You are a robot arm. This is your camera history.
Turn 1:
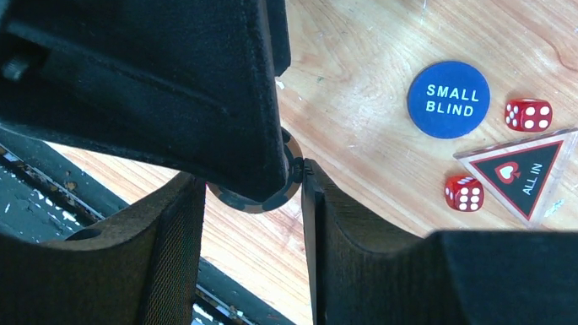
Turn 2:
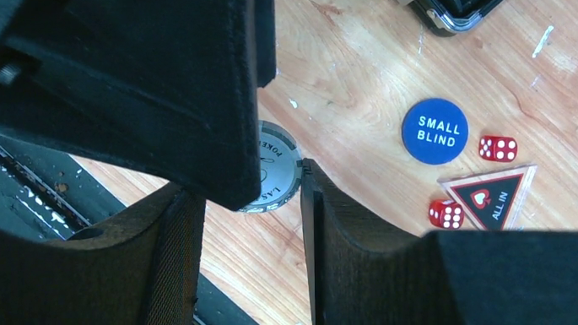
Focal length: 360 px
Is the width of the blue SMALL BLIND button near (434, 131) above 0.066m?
No
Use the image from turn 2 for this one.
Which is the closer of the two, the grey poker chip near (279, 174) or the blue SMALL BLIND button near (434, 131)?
The grey poker chip
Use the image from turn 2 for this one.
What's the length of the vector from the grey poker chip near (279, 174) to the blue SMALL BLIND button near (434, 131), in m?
~0.162m
